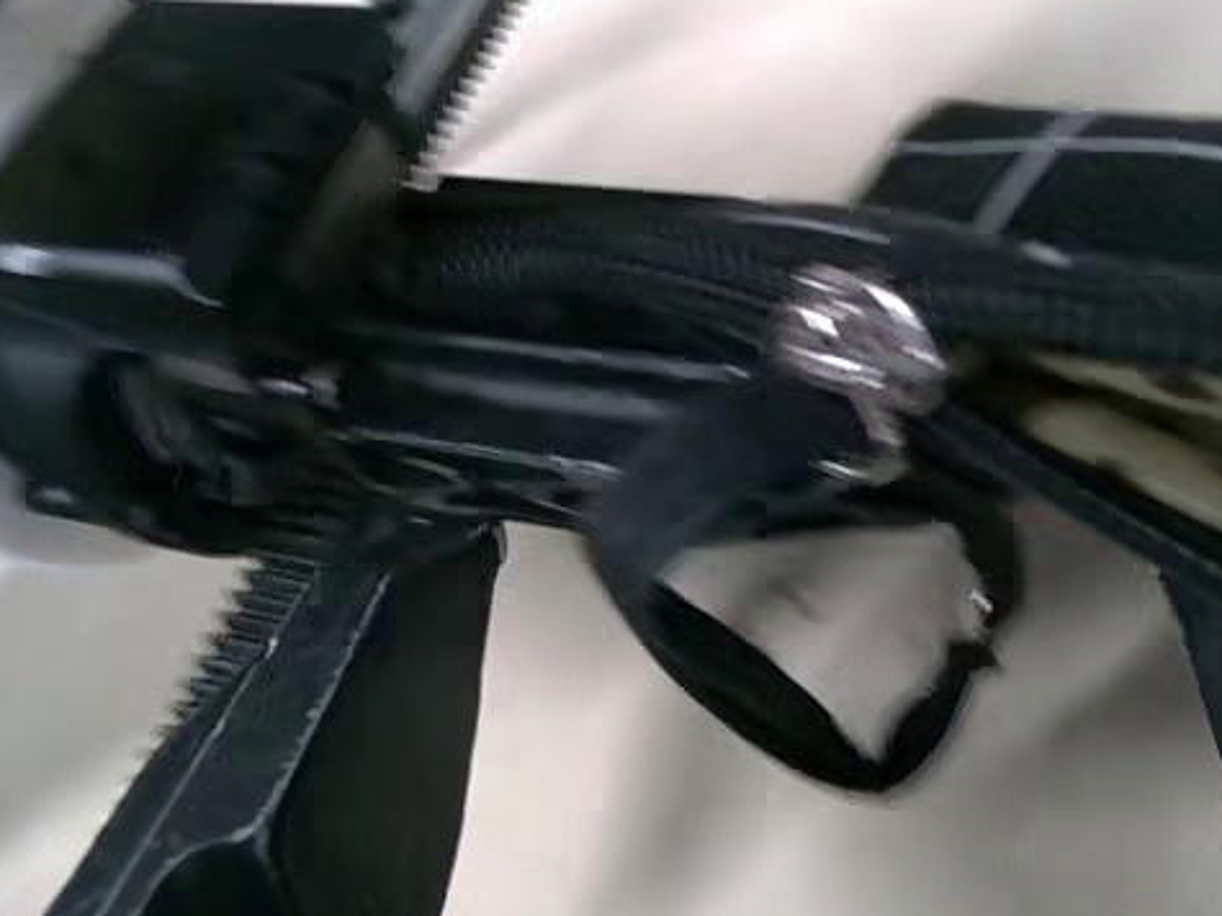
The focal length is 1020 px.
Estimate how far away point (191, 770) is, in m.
0.059
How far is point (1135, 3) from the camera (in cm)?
17.4
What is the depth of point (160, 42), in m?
0.093
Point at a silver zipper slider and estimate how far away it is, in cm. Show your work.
Location: (850, 335)
Opposite edges: (816, 266), (907, 468)
Size in pixels = sqrt((907 - 816)^2 + (468 - 266)^2) = 222 px
Actual size: about 1.7 cm
Depth = focal length * actual size / size in pixels = 1020 * 1.7 / 222 = 7.8 cm
